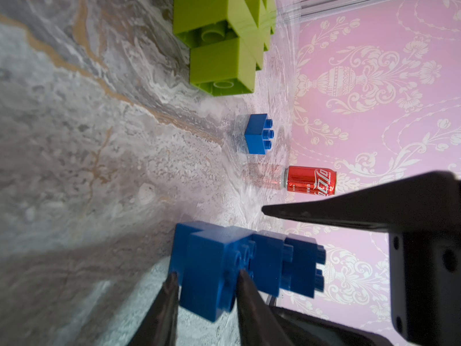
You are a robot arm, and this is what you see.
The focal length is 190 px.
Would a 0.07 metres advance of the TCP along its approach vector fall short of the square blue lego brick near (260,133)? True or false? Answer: true
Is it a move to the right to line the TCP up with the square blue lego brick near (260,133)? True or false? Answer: true
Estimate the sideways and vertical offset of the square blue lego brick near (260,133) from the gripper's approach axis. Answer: right: 0.055 metres, up: 0.026 metres
